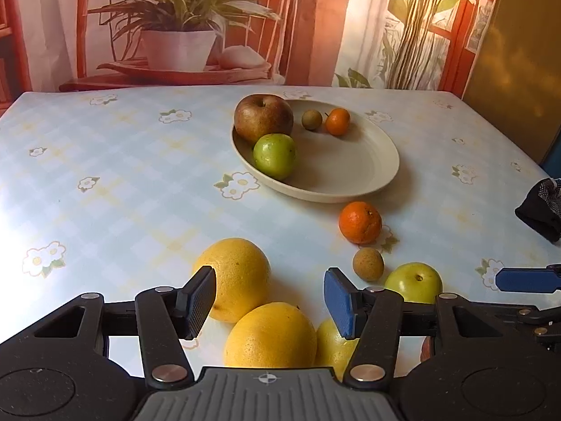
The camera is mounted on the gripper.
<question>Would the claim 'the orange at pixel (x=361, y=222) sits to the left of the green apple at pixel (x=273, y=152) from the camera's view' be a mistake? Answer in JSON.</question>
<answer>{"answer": "yes"}</answer>
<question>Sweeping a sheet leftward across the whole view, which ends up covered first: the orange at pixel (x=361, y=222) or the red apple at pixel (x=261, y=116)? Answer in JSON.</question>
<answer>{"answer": "the orange"}</answer>
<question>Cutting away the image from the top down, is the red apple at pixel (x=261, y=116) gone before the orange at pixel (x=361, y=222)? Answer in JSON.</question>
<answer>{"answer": "yes"}</answer>
